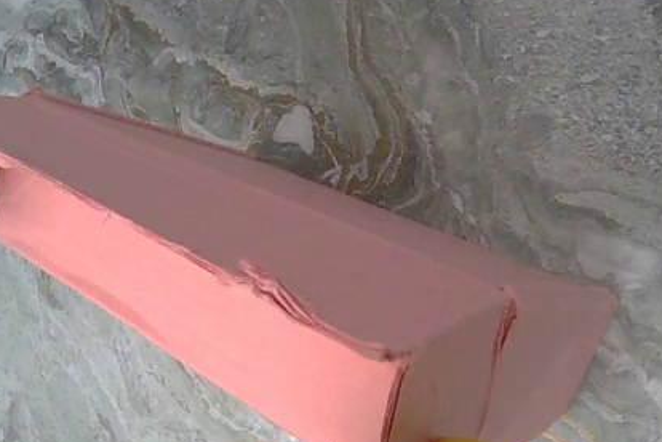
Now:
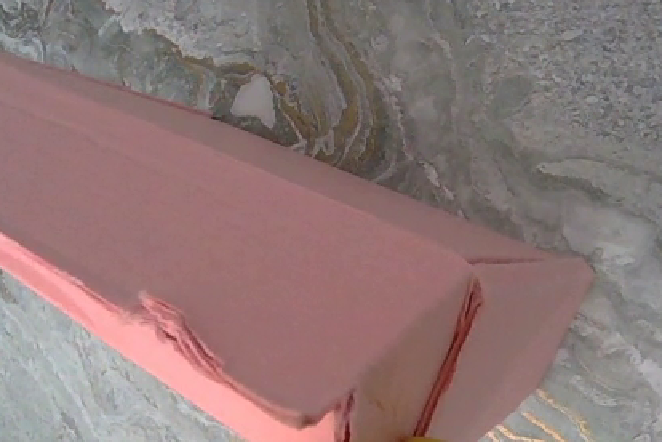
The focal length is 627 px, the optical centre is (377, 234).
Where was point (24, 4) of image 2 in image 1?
[87, 34]
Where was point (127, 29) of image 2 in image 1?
[180, 60]
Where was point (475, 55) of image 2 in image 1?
[500, 93]
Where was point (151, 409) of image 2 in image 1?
[183, 413]
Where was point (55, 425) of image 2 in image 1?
[91, 425]
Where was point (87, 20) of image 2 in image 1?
[143, 50]
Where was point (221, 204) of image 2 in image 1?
[278, 212]
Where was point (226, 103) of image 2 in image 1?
[268, 130]
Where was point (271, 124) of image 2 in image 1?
[309, 150]
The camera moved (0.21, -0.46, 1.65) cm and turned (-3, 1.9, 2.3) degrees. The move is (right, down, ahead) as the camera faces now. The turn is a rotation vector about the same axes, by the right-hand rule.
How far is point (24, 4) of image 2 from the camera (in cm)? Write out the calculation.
In image 1: (87, 34)
Lens distortion: small
Corrected for the turn = (87, 34) rotated by (3, -1.9, -2.3) degrees = (47, 6)
Parallax in x = 47 − 24 = 23 px
Pixels from centre = 47 − 377 = -330 px
Depth = (focal length × move right − pixels from centre × move ahead) ÷ parallax = (627 × 0.21 − (-330) × 1.65) ÷ 23 = (131.67 − (-544.5)) ÷ 23 = 676.17 ÷ 23 = 29.4 cm
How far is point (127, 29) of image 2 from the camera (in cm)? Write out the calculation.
In image 1: (180, 60)
Lens distortion: small
Corrected for the turn = (180, 60) rotated by (3, -1.9, -2.3) degrees = (146, 31)
Parallax in x = 146 − 127 = 19 px
Pixels from centre = 146 − 377 = -231 px
Depth = (focal length × move right − pixels from centre × move ahead) ÷ parallax = (627 × 0.21 − (-231) × 1.65) ÷ 19 = (131.67 − (-381.15)) ÷ 19 = 512.82 ÷ 19 = 27.0 cm
